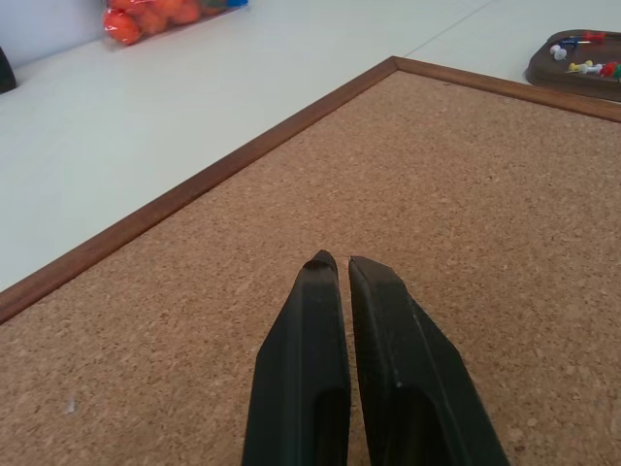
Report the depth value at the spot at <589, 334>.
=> Depth: 0.132 m.
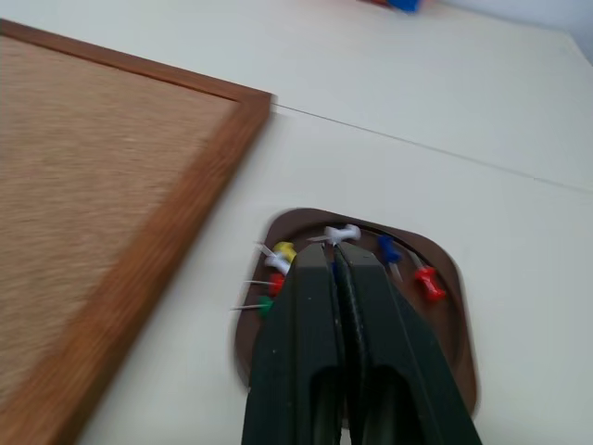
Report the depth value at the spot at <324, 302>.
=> Depth: 0.069 m.
